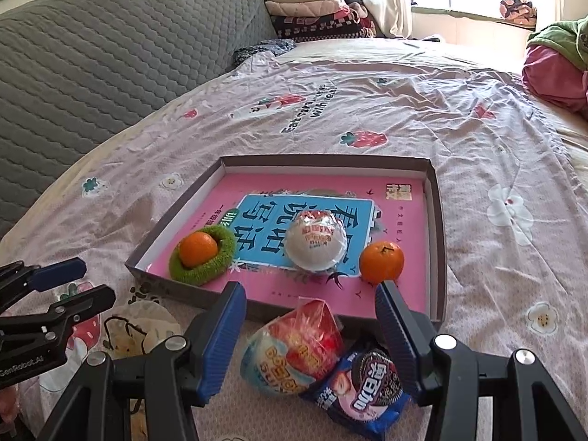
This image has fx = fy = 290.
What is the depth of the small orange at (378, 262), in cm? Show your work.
True size ≈ 3.8 cm
Opposite edges: (359, 267), (404, 256)
Size in the image = √((404 − 359)² + (267 − 256)²) = 46 px
Distance from the camera = focal length × true size ÷ size in the image = 290 × 3.8 ÷ 46 = 24.0 cm
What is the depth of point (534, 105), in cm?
53.1
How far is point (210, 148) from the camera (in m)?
0.490
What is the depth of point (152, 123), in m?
0.675
